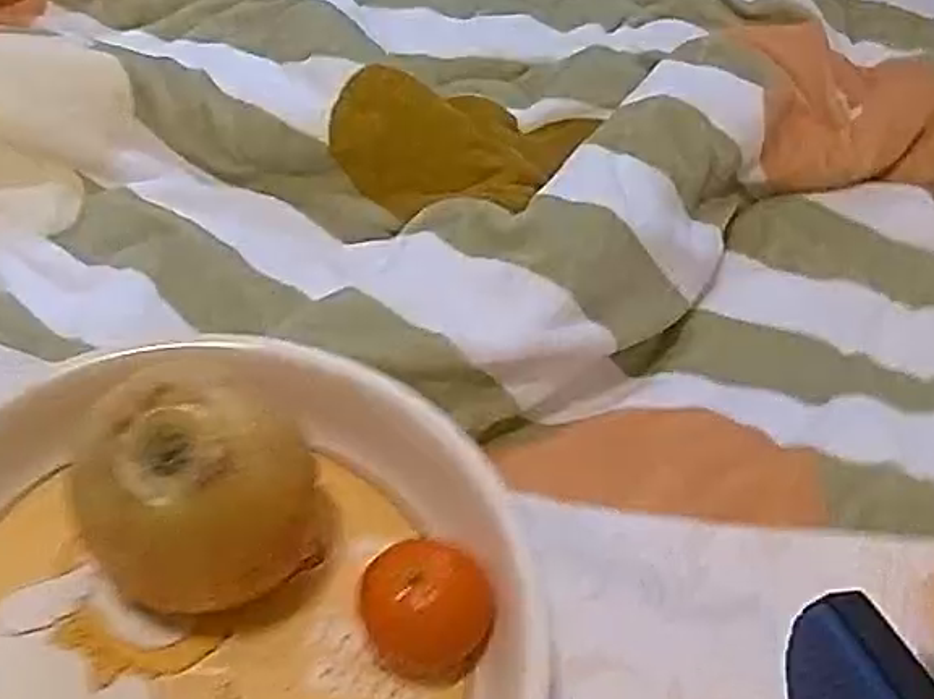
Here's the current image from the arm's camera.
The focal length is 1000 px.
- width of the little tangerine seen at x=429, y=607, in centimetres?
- Width-wise, the little tangerine seen at x=429, y=607 comes in at 3.7 cm.
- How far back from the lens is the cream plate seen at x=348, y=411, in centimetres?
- The camera sees the cream plate seen at x=348, y=411 at a depth of 31.4 cm.
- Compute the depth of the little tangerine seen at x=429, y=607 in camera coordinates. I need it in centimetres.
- Relative to the camera, the little tangerine seen at x=429, y=607 sits at a depth of 25.9 cm.
